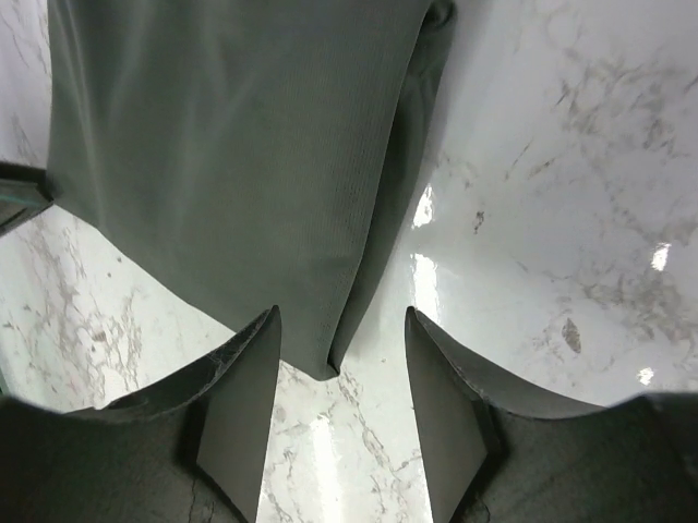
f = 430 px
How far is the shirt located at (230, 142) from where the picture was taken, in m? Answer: around 0.178 metres
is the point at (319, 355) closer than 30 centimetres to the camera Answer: yes
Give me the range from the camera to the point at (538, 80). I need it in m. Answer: around 0.143 metres
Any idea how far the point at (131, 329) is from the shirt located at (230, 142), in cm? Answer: around 21.4 centimetres
